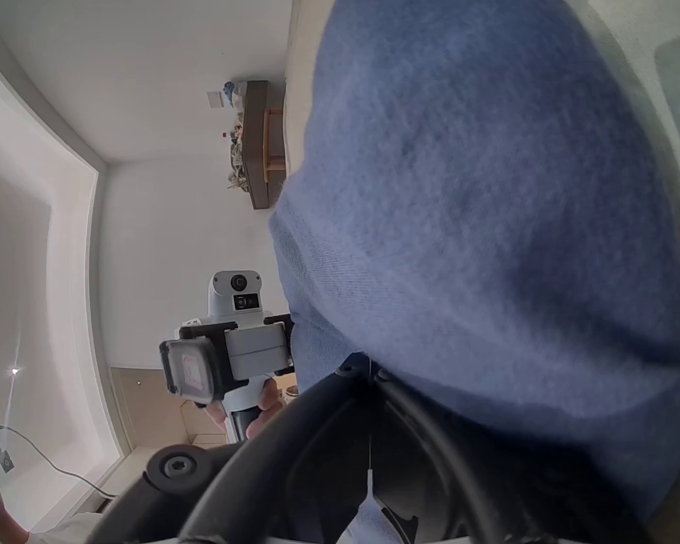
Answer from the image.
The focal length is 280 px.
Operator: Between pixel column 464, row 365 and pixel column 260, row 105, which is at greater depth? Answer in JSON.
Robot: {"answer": "pixel column 260, row 105"}
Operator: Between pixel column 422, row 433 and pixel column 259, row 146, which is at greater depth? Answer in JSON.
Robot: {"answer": "pixel column 259, row 146"}
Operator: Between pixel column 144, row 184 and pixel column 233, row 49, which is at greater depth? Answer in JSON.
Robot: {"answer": "pixel column 144, row 184"}
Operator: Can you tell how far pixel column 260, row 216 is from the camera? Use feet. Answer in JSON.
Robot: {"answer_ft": 7.9}
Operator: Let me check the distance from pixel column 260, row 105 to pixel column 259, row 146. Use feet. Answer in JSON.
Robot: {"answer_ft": 1.0}
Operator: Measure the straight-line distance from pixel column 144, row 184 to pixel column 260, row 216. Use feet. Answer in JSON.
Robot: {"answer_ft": 4.1}
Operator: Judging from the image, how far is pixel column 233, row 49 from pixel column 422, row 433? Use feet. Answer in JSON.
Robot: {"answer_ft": 5.9}
